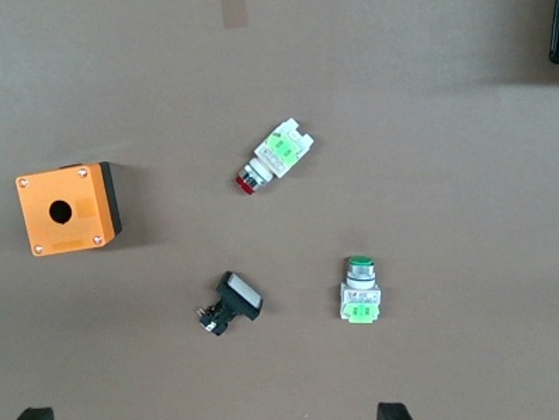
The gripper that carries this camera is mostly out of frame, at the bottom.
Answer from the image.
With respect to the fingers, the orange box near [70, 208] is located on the left.
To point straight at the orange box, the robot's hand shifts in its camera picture up.
